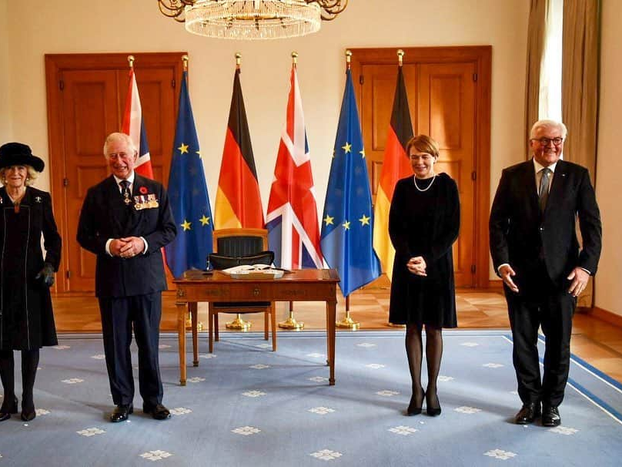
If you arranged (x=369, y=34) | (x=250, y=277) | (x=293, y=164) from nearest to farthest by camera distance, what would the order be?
(x=250, y=277), (x=293, y=164), (x=369, y=34)

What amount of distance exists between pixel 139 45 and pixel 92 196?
4.82 metres

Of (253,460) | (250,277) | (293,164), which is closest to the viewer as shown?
(253,460)

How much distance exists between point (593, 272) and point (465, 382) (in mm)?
1294

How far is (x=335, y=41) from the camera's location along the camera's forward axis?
822 cm

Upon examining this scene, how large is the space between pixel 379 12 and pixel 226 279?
15.7 ft

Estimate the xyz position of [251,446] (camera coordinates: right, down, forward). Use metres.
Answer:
(-0.29, 1.03, 3.49)

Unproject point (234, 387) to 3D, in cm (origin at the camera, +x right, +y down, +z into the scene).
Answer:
(-48, 97, 454)

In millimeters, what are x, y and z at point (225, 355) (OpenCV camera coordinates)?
(-636, 911, 5395)

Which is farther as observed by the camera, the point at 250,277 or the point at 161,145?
the point at 161,145

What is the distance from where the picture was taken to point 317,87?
27.1 feet

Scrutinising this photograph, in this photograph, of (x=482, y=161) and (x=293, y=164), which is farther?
(x=482, y=161)

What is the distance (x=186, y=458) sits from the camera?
3335mm

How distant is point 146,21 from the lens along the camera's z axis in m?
8.18

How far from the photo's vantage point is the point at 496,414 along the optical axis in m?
3.96

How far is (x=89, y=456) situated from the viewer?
3360mm

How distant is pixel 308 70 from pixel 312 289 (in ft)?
14.2

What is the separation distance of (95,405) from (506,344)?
3.18 meters

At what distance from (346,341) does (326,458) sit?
8.27 feet

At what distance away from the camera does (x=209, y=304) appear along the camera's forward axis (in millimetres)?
5252

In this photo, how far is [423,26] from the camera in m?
8.21

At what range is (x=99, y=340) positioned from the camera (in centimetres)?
591
